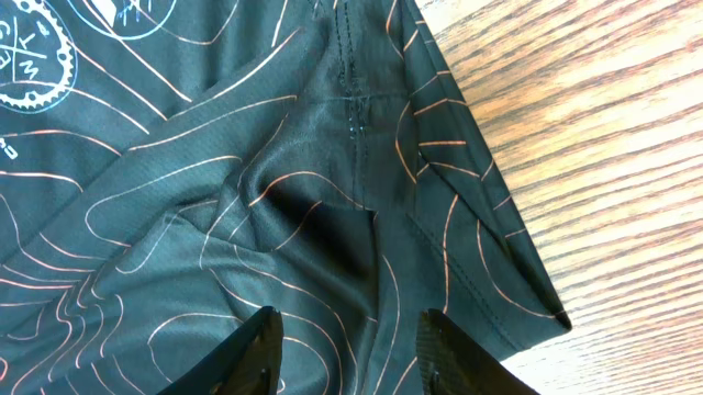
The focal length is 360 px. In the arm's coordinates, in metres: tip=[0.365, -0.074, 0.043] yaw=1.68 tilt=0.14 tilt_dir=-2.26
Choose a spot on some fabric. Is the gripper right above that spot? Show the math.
Fabric: pixel (253, 154)
Spot straight below the gripper: (359, 249)
Offset right in the picture ≈ -0.040 m
Offset up in the picture ≈ 0.036 m
Picture right, in the arm's axes = (cos(yaw), sin(yaw)) = (cos(1.68), sin(1.68)) = (-0.109, 0.994)
Picture up, in the arm's axes = (-sin(yaw), cos(yaw)) = (-0.994, -0.109)
Move = offset right * picture right + offset up * picture up = -0.040 * (-0.109, 0.994) + 0.036 * (-0.994, -0.109) = (-0.031, -0.044) m
Target = tip + move = (0.365, -0.074) + (-0.031, -0.044) = (0.334, -0.118) m
Length of the move = sqrt((-0.031)^2 + (-0.044)^2) = 0.054 m
Lined up (within 0.02 m)? 0.054 >= 0.02, so no
